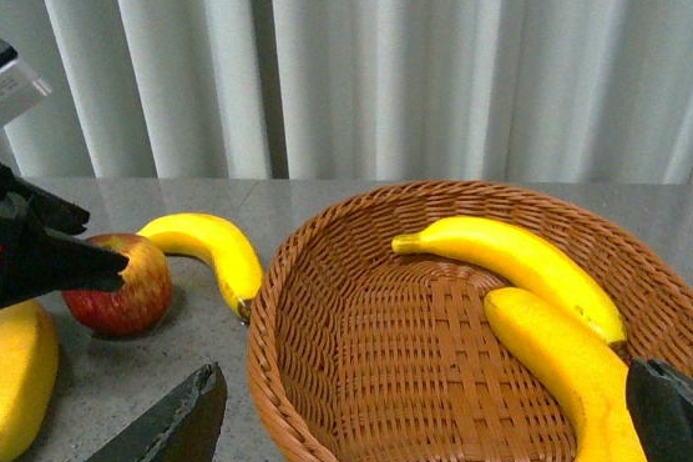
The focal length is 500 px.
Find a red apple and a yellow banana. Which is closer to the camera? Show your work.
Red apple: pixel (127, 311), depth ~ 33.9 cm
Yellow banana: pixel (499, 246), depth ~ 38.8 cm
Comparison: 33.9 < 38.8
Closer to the camera: red apple
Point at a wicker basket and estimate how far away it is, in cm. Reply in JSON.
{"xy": [390, 396], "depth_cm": 29.5}
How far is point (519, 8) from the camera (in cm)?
55.6
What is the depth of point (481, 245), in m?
0.396
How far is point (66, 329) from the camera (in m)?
0.368
